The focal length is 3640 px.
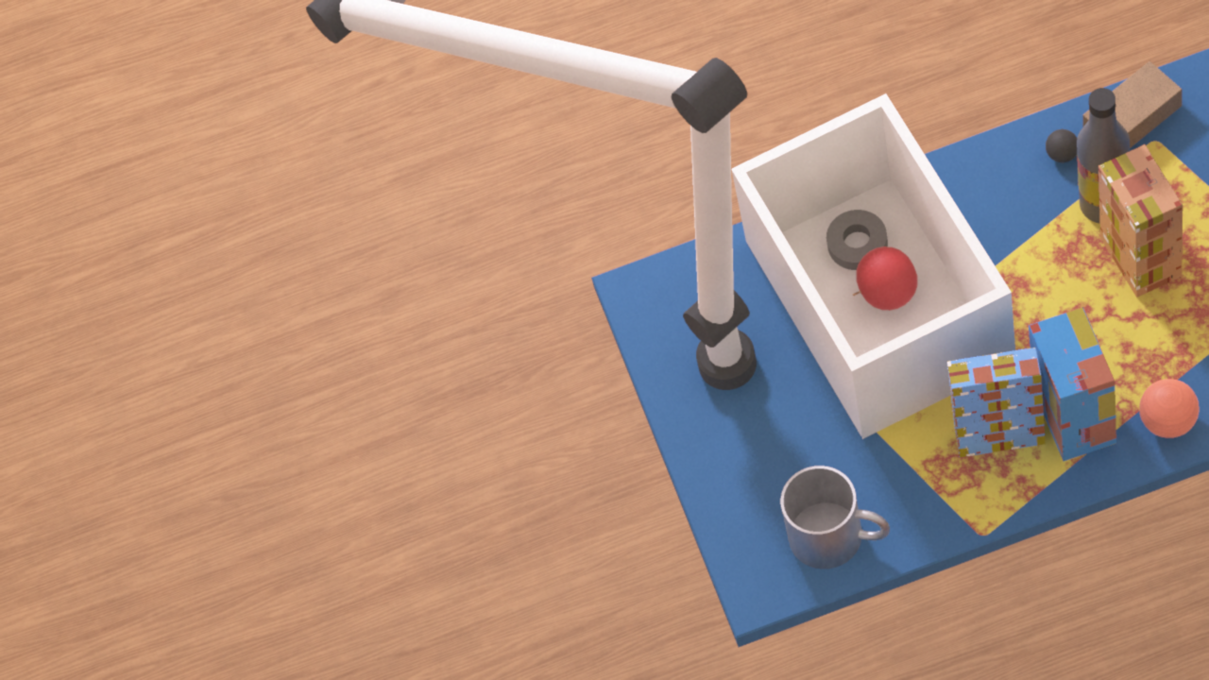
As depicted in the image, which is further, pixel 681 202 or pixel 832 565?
pixel 681 202

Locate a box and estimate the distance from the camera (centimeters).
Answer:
[1141,220], 407.8 centimeters

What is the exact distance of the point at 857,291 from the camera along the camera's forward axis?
168.23 inches

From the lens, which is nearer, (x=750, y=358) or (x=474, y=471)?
(x=750, y=358)

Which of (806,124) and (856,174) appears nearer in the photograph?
(856,174)

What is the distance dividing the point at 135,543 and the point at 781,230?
1.315m

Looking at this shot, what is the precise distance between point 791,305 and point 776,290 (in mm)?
54

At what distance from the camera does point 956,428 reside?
409.2 centimetres

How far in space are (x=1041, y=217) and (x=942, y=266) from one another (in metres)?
0.133

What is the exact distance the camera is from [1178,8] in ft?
17.672

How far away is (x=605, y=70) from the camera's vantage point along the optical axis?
3683 millimetres

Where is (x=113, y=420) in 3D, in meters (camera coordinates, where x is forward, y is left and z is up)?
(5.301, 0.714, -0.118)

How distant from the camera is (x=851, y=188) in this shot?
14.150 ft

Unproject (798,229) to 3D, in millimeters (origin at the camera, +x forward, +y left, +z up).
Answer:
(4323, -230, 132)

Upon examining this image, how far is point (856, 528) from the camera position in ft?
13.383

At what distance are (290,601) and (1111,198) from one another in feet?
4.982

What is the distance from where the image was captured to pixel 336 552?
202.85 inches

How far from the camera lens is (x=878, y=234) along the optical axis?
4.283 metres
